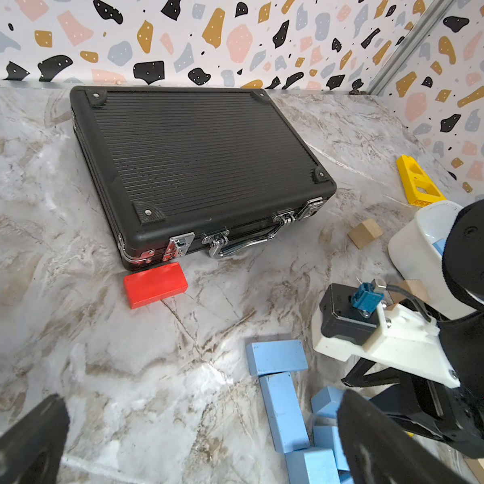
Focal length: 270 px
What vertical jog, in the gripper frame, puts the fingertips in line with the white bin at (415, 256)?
down by 91 millimetres
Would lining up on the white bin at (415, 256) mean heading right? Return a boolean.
true
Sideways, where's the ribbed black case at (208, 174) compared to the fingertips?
right by 6 millimetres
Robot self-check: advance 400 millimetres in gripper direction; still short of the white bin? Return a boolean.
false
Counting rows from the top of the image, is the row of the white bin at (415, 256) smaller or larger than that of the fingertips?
smaller
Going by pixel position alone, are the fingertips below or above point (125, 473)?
above
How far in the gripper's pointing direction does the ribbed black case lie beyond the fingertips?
245 millimetres
